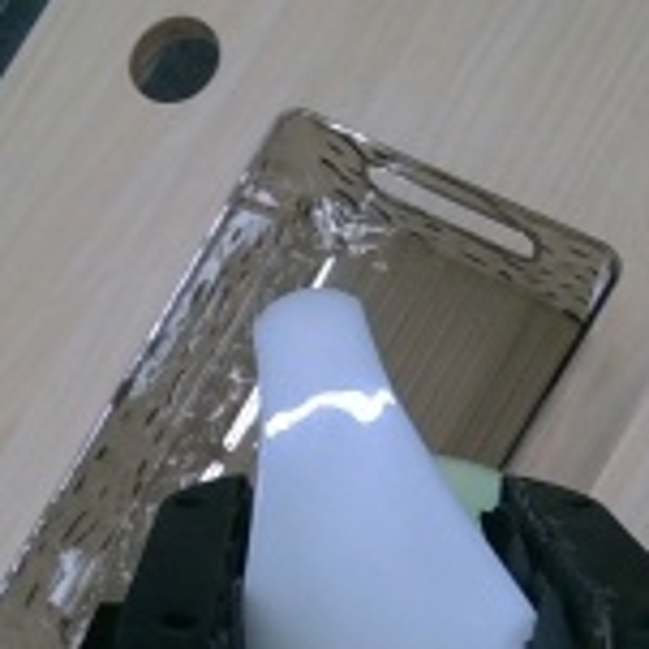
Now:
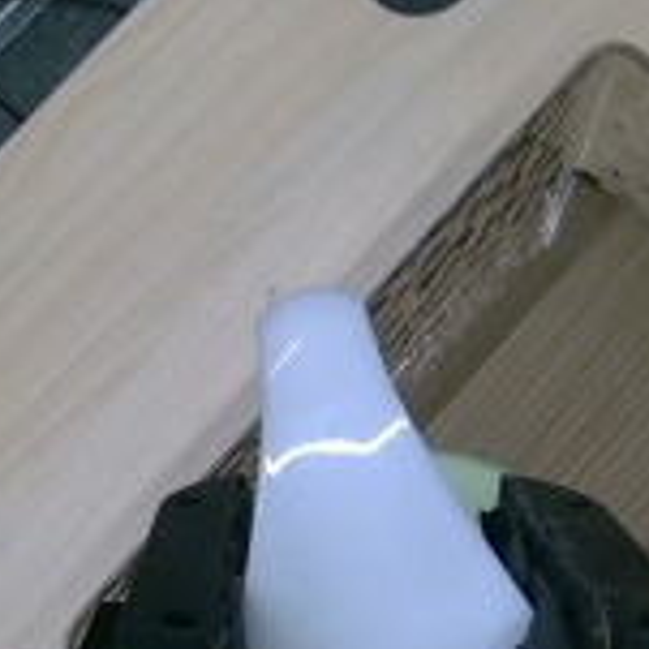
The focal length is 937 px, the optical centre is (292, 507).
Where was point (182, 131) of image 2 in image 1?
[16, 231]
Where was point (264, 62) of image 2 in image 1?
[69, 163]
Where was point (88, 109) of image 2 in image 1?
out of view
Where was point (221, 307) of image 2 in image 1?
[71, 362]
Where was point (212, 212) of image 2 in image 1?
[51, 290]
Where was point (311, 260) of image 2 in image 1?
[133, 310]
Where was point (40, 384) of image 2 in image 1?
out of view
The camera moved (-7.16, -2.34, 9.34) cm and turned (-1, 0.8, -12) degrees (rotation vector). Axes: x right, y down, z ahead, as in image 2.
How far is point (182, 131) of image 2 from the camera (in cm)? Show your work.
Same point in image 1: (16, 231)
Lens distortion: small
With the camera's turn undone = (16, 231) rotated by (1, -0.8, 12) degrees = (66, 159)
Shift in x = 66 − 182 = -116 px
Pixels from centre = 66 − 292 = -226 px
Depth = (focal length × move right − pixels from centre × move ahead) / shift = (937 × (-7.16) − (-226) × 9.34) / (-116) = (-6708.92 − (-2110.84)) / (-116) = -4598.08 / (-116) = 39.6 cm
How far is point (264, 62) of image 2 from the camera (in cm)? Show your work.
Same point in image 1: (69, 163)
Lens distortion: small
With the camera's turn undone = (69, 163) rotated by (1, -0.8, 12) degrees = (133, 103)
Shift in x = 133 − 264 = -131 px
Pixels from centre = 133 − 292 = -159 px
Depth = (focal length × move right − pixels from centre × move ahead) / shift = (937 × (-7.16) − (-159) × 9.34) / (-131) = (-6708.92 − (-1485.06)) / (-131) = -5223.86 / (-131) = 39.9 cm
